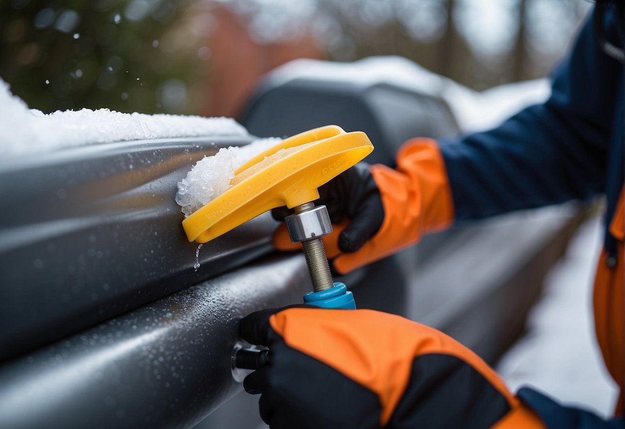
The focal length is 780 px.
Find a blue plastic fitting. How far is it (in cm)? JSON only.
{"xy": [332, 297], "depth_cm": 79.5}
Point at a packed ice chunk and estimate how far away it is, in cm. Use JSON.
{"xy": [216, 174], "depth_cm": 78.2}
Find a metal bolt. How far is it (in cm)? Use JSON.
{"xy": [317, 264], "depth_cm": 80.5}
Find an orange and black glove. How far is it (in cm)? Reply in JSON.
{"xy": [382, 207], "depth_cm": 102.1}
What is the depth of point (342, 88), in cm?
147.8
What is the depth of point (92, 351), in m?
0.70
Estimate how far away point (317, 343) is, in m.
0.75
